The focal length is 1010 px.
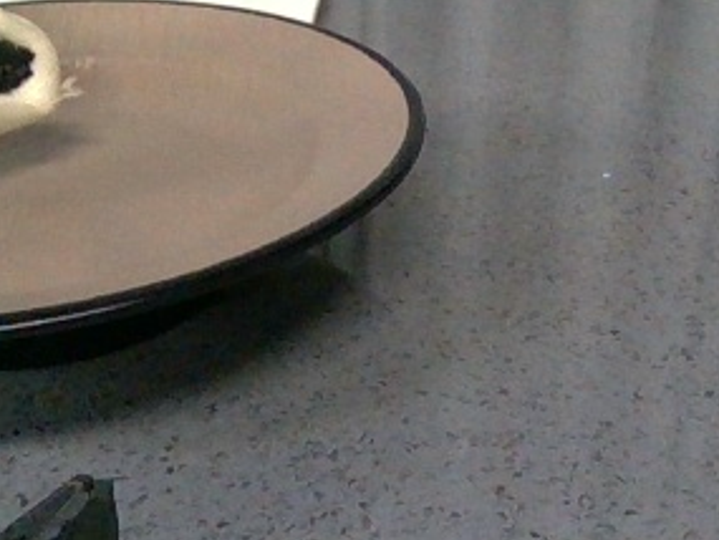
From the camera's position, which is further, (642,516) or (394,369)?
(394,369)

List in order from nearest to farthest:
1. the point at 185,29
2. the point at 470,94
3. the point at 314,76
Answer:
the point at 314,76
the point at 185,29
the point at 470,94

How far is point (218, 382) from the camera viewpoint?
0.847ft

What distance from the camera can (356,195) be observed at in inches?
9.42

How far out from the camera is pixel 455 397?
0.822 ft

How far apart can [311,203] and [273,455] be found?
62mm

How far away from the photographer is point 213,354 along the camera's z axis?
26.9 cm

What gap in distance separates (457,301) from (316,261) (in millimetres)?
49

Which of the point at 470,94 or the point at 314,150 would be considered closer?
the point at 314,150

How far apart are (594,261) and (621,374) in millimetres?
62

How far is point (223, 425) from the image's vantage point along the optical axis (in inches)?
9.59

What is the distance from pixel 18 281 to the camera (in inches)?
10.17

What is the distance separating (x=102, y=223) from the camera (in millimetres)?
287

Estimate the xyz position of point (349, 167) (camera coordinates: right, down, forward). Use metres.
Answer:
(-0.002, -0.027, 0.267)

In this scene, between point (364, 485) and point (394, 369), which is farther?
point (394, 369)

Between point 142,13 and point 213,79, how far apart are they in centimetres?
4.3

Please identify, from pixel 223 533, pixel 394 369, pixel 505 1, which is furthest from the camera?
pixel 505 1

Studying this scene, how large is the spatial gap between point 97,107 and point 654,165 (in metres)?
0.204

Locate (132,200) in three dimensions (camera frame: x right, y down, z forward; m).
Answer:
(-0.066, -0.020, 0.299)

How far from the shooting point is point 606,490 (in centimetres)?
21.9

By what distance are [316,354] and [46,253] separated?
0.076 meters

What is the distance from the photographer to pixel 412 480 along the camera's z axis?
22.4cm

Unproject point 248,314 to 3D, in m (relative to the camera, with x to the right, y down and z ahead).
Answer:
(-0.031, 0.013, 0.287)
